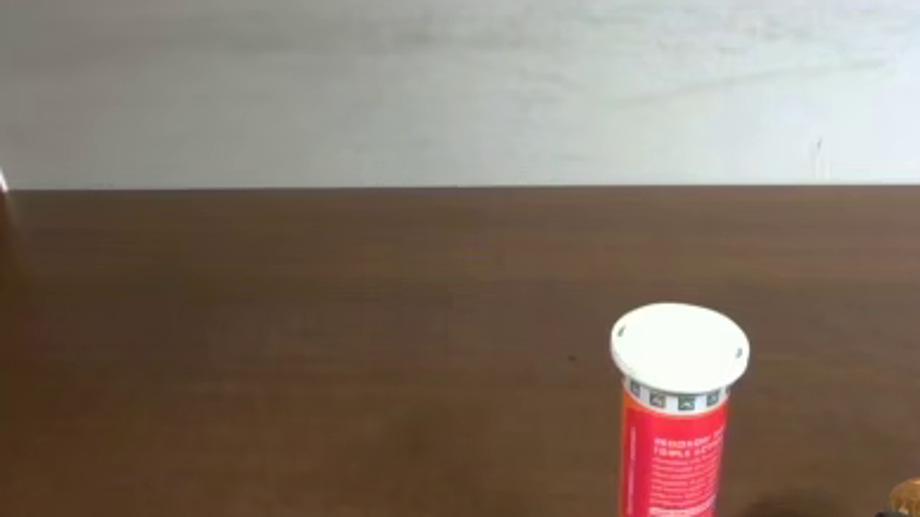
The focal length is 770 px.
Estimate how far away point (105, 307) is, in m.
0.510
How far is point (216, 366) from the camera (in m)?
0.441
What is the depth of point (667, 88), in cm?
57.9
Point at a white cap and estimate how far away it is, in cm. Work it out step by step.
Position in the image: (676, 345)
Edge pixels: (612, 348), (748, 348)
Span in the image = 748 - 612 = 136 px
Actual span ≈ 3.2 cm
Depth = focal length × actual span / span in the image = 770 × 3.2 / 136 = 18.1 cm
